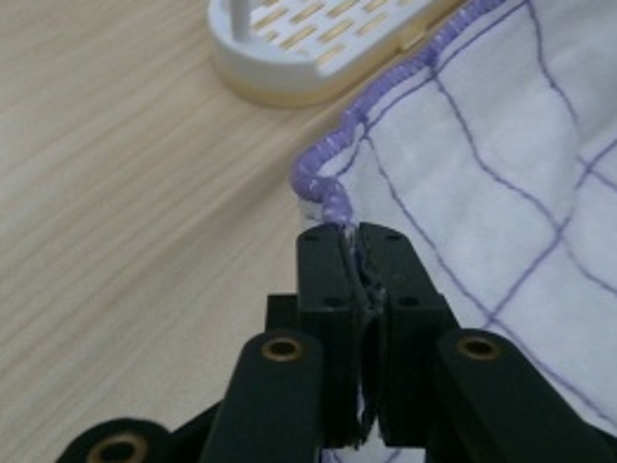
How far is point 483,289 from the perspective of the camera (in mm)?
183

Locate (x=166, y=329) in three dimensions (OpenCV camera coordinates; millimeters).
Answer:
(-47, 32, 170)

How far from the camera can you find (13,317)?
168 mm

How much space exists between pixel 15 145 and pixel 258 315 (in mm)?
123

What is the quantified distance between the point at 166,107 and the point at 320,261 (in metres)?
0.154

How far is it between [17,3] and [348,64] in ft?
0.549

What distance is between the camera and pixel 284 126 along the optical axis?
21.8cm

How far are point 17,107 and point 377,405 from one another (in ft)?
0.672

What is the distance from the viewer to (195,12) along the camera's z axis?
25.2cm

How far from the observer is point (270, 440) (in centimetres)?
5.5

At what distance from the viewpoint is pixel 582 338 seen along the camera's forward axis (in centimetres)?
17.6

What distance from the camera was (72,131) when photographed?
0.691 feet

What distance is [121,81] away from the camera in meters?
0.226

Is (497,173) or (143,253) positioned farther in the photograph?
(497,173)

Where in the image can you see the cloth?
[613,171]

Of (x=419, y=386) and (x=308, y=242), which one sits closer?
(x=419, y=386)

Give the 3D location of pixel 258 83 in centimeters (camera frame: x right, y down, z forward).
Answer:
(-2.1, -6.1, 21.2)

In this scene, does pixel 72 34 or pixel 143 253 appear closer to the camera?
pixel 143 253
